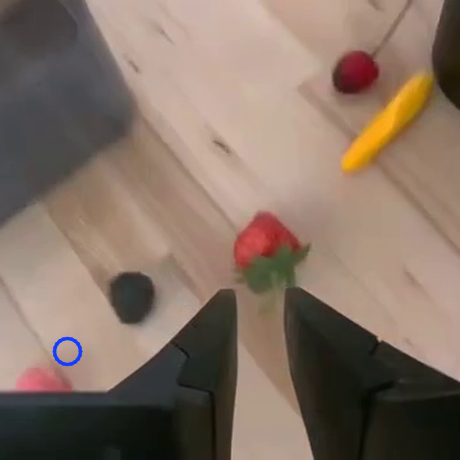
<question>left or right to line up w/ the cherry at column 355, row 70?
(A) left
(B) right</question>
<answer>B</answer>
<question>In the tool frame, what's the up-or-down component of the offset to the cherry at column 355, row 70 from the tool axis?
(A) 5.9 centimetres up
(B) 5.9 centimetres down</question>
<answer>A</answer>
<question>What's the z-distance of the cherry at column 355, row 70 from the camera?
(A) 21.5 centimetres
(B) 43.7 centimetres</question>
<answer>A</answer>
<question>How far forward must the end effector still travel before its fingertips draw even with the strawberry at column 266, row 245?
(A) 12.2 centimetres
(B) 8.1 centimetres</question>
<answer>B</answer>
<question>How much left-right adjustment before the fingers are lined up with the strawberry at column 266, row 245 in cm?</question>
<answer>1.0 centimetres to the right</answer>
